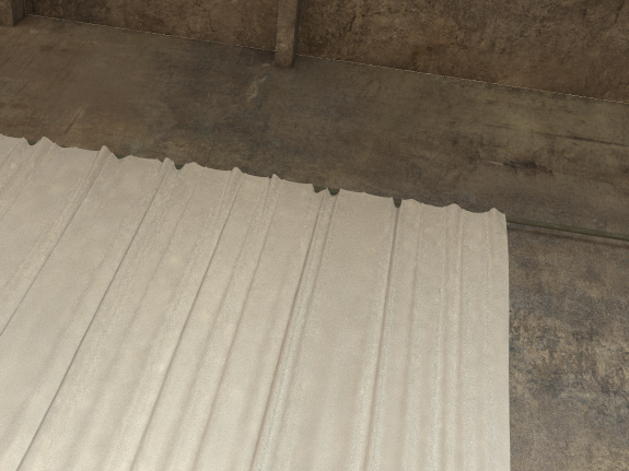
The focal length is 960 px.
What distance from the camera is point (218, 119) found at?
32.1 ft

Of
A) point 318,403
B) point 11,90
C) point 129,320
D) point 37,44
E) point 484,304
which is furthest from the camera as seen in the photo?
point 37,44

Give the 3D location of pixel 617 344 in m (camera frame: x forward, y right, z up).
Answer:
(7.52, 2.37, -0.86)

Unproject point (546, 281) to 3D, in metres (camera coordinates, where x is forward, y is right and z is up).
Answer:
(8.10, 1.94, -0.39)

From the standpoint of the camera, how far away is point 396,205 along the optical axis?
8817mm

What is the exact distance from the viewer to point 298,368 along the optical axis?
21.9 feet

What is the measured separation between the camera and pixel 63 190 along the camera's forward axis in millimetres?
8226

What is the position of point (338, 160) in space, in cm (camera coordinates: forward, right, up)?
(937, 23, 72)

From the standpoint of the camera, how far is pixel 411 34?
35.5 feet

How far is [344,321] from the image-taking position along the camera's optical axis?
23.5 feet

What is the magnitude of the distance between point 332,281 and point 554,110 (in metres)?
4.25

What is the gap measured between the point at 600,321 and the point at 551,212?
153 centimetres

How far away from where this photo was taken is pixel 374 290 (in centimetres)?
750

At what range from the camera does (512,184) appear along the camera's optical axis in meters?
9.31

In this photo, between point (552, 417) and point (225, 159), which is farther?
point (225, 159)

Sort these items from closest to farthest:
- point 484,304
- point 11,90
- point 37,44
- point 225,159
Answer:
point 484,304 < point 225,159 < point 11,90 < point 37,44

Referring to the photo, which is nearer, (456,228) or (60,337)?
(60,337)

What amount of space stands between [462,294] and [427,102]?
3.47 metres

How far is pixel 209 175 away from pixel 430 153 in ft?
7.64

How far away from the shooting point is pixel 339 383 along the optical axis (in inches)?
261

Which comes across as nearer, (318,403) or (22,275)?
(318,403)

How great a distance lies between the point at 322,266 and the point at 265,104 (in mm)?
2985

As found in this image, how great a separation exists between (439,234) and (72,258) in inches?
120
